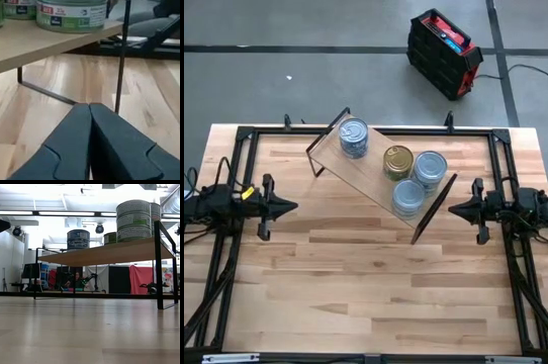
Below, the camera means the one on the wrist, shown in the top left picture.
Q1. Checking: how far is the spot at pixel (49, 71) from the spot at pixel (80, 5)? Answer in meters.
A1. 0.316

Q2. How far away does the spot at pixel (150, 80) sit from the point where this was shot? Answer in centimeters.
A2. 64.6

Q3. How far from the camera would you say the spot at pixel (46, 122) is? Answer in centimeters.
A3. 46.9

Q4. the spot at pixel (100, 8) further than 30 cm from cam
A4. yes

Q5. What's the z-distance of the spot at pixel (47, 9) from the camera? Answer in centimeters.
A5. 35.3

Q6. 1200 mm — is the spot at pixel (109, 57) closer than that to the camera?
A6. yes

